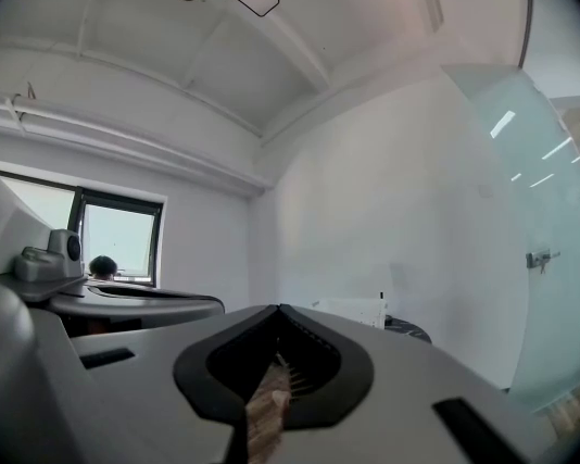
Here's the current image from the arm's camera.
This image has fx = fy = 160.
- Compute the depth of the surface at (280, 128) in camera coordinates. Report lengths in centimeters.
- ~198.3 cm
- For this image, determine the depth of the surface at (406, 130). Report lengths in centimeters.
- ~98.7 cm
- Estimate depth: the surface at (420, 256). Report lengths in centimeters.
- ~91.6 cm
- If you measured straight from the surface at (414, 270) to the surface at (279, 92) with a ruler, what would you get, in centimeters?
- ~252.9 cm
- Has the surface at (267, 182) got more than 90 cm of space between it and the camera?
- Yep
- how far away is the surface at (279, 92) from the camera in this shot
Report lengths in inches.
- ~72.1 in
